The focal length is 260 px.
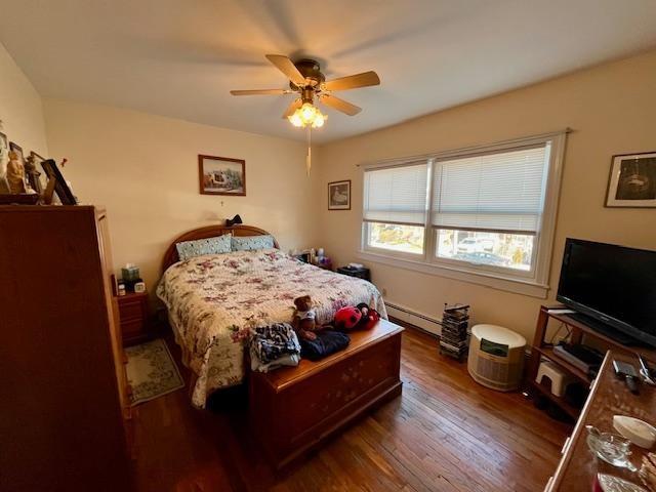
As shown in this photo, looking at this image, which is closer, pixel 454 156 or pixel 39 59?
pixel 39 59

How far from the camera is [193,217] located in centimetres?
342

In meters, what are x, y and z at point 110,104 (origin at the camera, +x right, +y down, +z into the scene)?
(-2.27, -1.48, 2.74)

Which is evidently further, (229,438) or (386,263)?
(386,263)

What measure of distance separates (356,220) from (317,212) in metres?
0.93

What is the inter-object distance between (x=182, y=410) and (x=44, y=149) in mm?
2706

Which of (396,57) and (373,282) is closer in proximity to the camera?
(396,57)

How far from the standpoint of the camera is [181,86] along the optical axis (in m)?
2.29

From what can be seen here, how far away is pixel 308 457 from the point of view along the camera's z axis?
1611mm

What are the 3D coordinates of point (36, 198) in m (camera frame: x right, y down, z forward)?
(-1.16, -0.19, 1.05)

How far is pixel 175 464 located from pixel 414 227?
10.1ft

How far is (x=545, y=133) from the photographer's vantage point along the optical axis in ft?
7.14

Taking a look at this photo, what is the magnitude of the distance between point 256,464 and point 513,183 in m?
2.98

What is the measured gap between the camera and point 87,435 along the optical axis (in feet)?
3.56

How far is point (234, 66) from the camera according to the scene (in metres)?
1.93

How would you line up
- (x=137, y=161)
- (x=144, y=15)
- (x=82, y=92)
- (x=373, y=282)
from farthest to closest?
(x=373, y=282) > (x=137, y=161) > (x=82, y=92) > (x=144, y=15)

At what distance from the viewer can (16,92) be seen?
1926 millimetres

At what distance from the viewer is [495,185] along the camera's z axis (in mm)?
2549

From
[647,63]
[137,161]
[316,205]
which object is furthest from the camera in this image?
[316,205]

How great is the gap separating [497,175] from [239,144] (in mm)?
3194

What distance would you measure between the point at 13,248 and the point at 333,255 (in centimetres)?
379

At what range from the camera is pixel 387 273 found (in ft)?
11.9

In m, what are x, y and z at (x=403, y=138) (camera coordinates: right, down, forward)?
(0.93, -1.33, 3.26)
